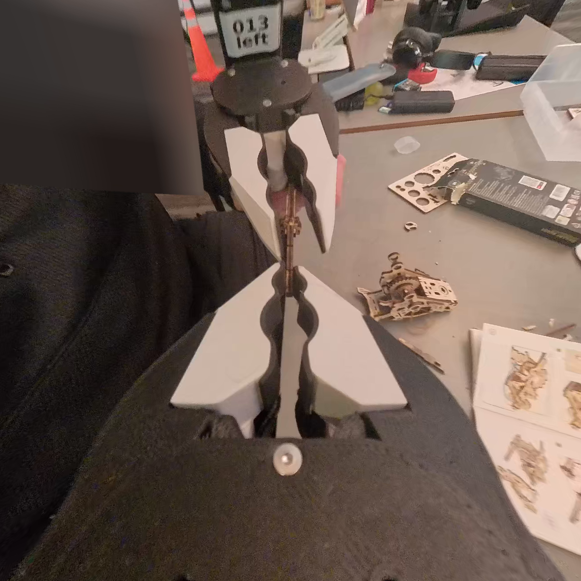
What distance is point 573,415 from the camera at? 228 mm
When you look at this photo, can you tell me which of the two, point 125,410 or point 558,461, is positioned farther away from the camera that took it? point 558,461
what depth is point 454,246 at 360 mm
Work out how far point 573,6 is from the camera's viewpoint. 2609 mm
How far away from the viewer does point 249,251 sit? 398 mm
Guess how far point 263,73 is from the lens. 182 mm
